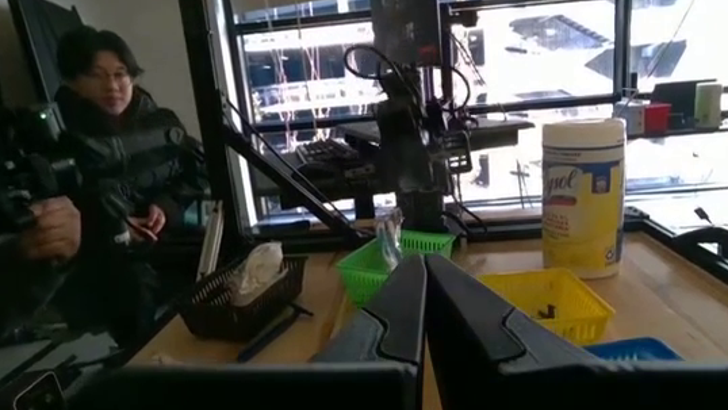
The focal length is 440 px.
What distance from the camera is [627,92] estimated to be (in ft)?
10.560

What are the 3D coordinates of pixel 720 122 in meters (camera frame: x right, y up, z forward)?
(1.756, 0.406, 2.042)

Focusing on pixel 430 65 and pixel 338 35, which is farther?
pixel 338 35

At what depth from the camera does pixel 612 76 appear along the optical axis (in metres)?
3.271

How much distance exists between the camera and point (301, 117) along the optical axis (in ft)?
11.498

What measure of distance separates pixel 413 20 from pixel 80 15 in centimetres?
261.8

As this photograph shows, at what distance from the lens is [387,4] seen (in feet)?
4.519

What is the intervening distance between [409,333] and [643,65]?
394.3 cm

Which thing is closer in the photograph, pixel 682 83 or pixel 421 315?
pixel 421 315

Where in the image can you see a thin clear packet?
(389, 237)

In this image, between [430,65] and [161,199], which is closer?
[430,65]

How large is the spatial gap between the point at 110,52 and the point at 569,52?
3.122 m

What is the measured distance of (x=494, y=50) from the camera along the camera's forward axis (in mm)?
3365

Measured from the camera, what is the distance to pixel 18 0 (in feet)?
7.226

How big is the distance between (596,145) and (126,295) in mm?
1344

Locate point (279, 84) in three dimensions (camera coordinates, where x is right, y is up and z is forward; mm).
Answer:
(-660, 949, 3475)

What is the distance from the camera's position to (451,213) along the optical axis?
0.776m

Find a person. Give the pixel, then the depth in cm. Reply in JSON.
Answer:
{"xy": [107, 111], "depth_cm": 142.4}

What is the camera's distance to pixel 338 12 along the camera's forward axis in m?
3.267
